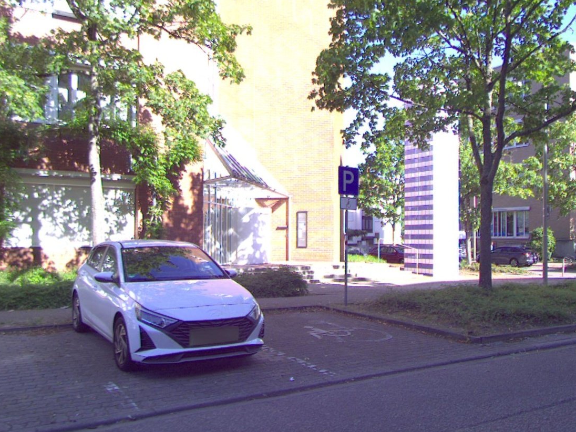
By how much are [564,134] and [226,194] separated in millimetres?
22842

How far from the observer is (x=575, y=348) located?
25.2ft

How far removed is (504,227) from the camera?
52.2 m

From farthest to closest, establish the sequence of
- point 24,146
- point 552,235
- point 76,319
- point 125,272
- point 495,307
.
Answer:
1. point 552,235
2. point 24,146
3. point 495,307
4. point 76,319
5. point 125,272

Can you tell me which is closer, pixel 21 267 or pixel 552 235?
pixel 21 267

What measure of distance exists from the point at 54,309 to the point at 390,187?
41.3 m

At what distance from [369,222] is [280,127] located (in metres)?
51.3

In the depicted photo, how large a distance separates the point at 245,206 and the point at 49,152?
27.4ft

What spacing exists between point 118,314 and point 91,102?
7.47 metres

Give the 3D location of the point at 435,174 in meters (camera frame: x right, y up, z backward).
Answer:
(6.46, 1.73, -23.10)

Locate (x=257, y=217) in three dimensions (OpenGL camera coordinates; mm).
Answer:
(-1319, -58, -21954)

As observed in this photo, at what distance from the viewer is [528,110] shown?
12636mm

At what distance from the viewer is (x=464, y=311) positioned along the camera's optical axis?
926cm

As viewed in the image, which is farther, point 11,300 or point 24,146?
point 24,146

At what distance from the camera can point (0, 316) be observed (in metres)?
8.56

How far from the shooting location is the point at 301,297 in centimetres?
1182

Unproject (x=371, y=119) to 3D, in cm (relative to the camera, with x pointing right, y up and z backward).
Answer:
(189, 212, -1193)

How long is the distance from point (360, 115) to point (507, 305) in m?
4.95

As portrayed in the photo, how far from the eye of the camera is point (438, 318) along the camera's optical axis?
916cm

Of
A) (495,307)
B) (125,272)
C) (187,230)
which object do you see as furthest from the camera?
(187,230)

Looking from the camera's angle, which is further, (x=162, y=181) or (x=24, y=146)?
(x=162, y=181)

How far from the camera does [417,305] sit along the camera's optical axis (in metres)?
10.1

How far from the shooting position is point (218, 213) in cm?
2068
